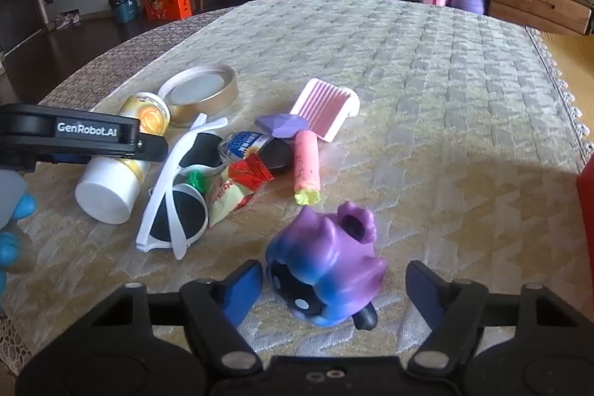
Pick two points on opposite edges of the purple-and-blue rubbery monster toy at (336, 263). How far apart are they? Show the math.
Real span ~ 5.2 cm
Edge pixels: (266, 259), (386, 267)
Apparent span = sqrt((386 - 266)**2 + (267 - 259)**2) = 120 px
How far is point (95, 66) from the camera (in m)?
0.403
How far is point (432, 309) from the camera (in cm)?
9.8
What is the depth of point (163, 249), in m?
0.181
